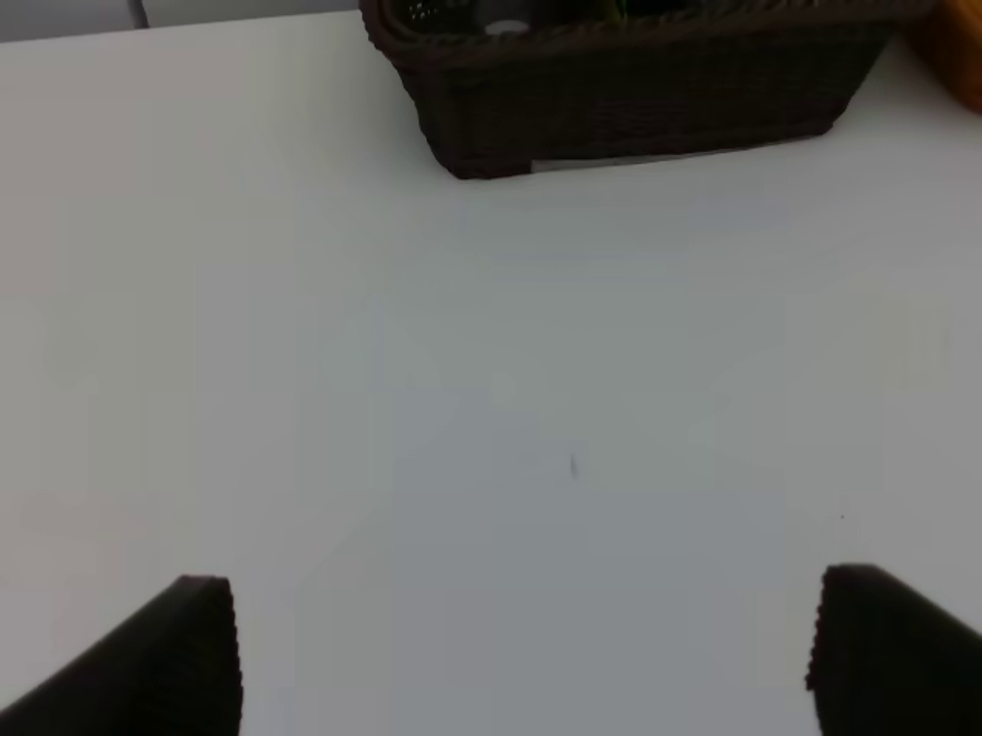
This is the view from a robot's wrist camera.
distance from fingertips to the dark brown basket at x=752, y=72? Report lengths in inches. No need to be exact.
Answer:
16 inches
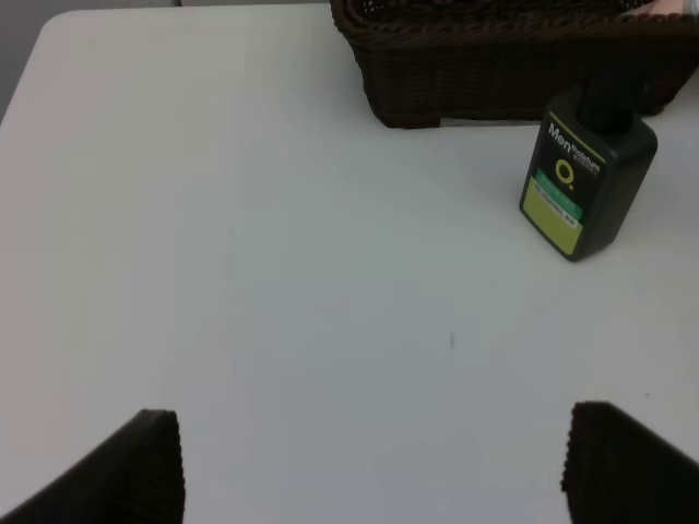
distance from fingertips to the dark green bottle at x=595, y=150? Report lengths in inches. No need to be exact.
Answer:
11 inches
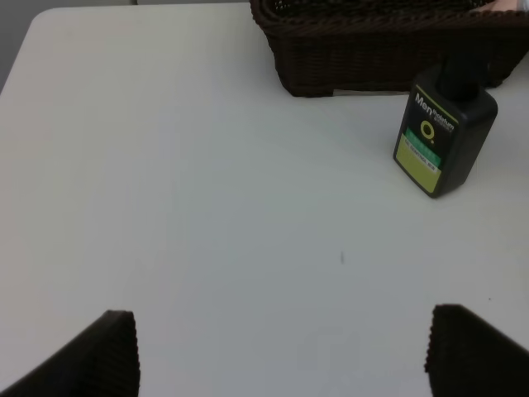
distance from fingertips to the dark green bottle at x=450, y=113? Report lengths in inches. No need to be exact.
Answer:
11 inches
